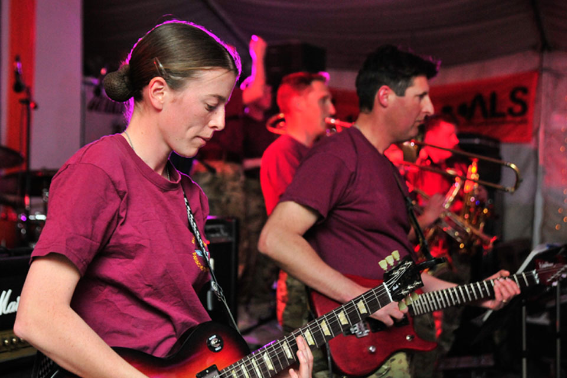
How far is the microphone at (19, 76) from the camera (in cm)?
493.0
